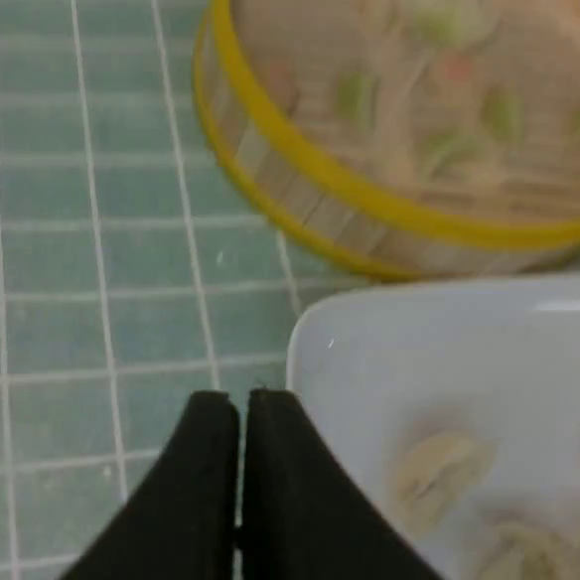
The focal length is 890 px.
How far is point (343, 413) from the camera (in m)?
0.41
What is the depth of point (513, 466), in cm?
41.6
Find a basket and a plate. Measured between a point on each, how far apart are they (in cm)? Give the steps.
Basket: pixel (441, 104), depth ~ 47.3 cm
Plate: pixel (511, 360), depth ~ 44.2 cm
Gap across the image ~ 13.3 cm
Depth gap = 47.3 - 44.2 = 3.1 cm
Total distance = sqrt(gap across the image**2 + depth gap**2) = sqrt(13.3**2 + 3.1**2) = 13.7 cm
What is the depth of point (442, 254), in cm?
42.0
